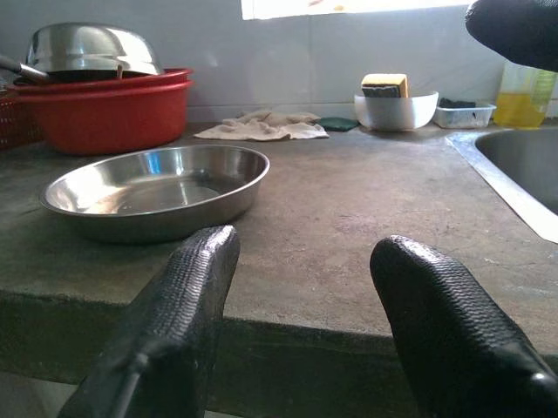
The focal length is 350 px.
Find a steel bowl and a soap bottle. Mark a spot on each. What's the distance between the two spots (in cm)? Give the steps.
Steel bowl: pixel (158, 195), depth: about 33.6 cm
Soap bottle: pixel (527, 86), depth: about 54.4 cm
Difference across the image: about 52.7 cm
Depth difference = 54.4 - 33.6 = 20.8 cm
Straight-line distance = sqrt(difference across the image^2 + depth difference^2) = sqrt(52.7^2 + 20.8^2) = 56.7 cm
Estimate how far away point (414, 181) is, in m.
0.35
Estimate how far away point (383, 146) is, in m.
0.49
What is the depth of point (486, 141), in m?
0.54
